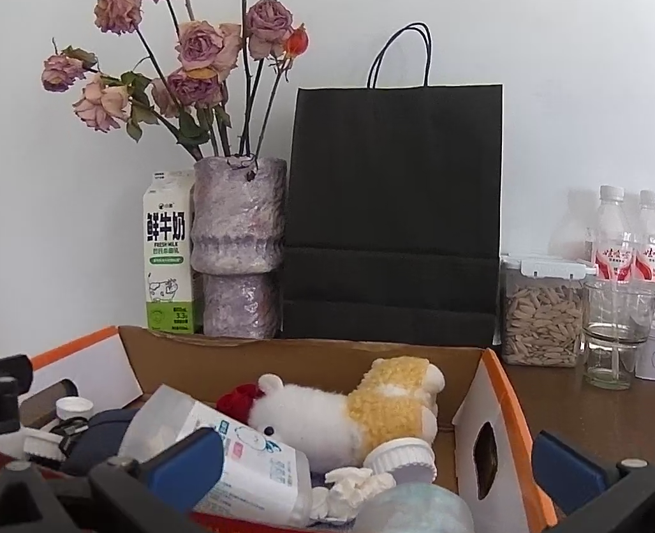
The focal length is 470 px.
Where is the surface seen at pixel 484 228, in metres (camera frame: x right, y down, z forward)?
(0.174, -0.044, 0.512)

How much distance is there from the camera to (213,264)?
598 mm

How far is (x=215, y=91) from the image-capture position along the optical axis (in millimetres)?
523

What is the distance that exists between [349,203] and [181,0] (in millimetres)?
511

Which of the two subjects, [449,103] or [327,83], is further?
[327,83]

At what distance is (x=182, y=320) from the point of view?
662mm

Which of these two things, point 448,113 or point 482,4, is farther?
point 482,4

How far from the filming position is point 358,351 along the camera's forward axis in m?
0.37

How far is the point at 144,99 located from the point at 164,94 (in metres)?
0.04

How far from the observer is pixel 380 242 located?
55.8cm

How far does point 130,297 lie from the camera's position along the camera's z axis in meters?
0.80

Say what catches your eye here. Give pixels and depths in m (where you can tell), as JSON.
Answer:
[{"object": "blue label", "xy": [244, 452], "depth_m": 0.197}, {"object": "glass", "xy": [611, 331]}, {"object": "white jar", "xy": [400, 459], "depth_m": 0.238}]

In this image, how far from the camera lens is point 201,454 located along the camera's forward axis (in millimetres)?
110

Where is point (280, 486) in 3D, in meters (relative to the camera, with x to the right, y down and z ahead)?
(-0.022, 0.093, 0.187)

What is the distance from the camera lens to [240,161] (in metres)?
0.58

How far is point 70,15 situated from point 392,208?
815 millimetres

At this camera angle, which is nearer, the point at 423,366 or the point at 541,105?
the point at 423,366

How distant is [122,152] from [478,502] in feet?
2.59
